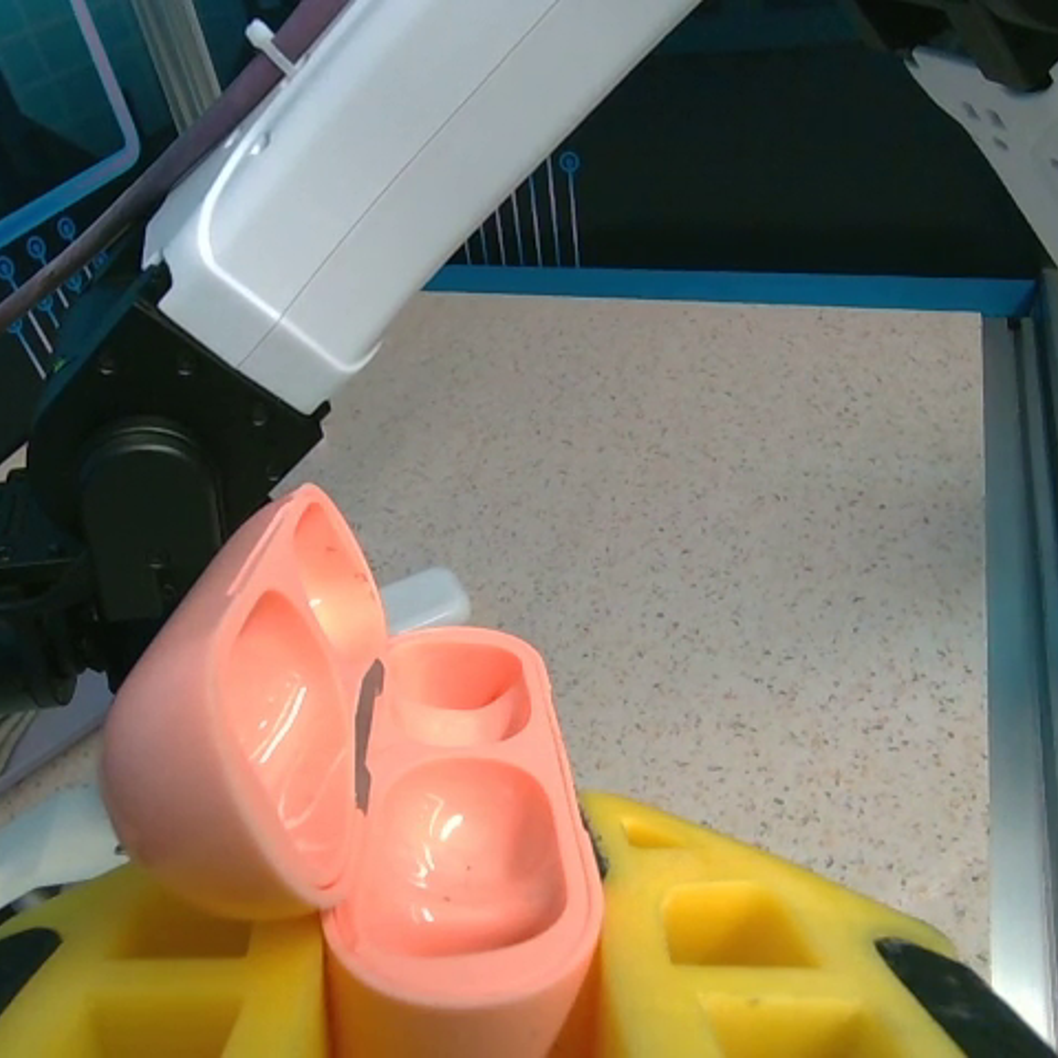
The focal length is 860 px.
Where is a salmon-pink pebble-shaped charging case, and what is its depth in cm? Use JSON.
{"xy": [303, 761], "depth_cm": 6.7}
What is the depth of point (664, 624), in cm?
45.1
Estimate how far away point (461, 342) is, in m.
0.71
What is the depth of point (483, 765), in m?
0.08
